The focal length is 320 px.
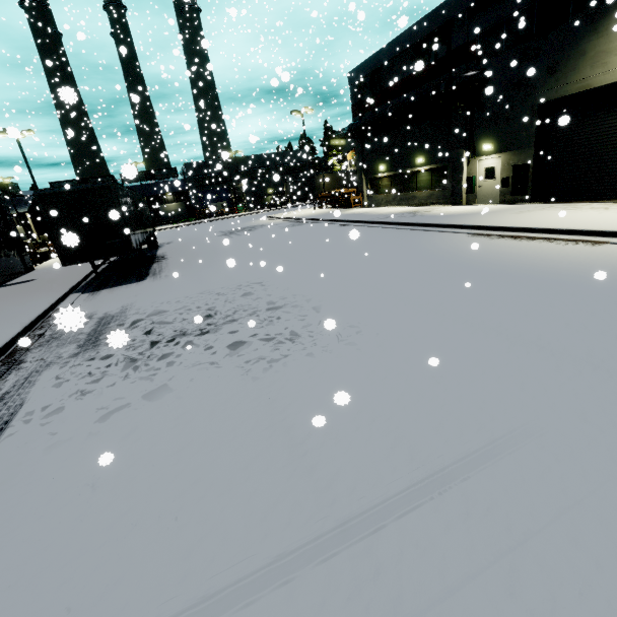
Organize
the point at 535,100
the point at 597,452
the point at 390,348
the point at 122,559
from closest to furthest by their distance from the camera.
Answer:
the point at 122,559, the point at 597,452, the point at 390,348, the point at 535,100

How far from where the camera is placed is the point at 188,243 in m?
25.4

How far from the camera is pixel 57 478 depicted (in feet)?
11.7

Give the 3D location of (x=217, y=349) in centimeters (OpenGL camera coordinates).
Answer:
(-173, -77, -614)

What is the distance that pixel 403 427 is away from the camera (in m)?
3.58

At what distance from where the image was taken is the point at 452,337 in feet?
17.4

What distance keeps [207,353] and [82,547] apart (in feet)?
11.4

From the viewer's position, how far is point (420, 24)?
64.6 ft

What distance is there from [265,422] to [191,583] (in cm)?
173

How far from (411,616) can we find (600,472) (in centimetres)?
202

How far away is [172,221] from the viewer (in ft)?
207

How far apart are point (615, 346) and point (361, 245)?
1020 centimetres

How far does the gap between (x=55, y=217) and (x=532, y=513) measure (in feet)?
50.5

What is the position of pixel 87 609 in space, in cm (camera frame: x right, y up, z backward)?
(-160, -217, -235)

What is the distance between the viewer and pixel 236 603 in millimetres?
2249

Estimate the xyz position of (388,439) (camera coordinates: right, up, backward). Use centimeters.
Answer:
(83, -138, -345)

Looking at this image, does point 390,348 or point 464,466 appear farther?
point 390,348

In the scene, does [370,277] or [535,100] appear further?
[535,100]

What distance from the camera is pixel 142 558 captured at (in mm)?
2618

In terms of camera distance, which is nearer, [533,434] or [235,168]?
[533,434]

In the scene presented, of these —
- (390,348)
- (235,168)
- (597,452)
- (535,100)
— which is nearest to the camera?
(597,452)

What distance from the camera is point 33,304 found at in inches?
434

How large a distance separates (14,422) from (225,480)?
384cm
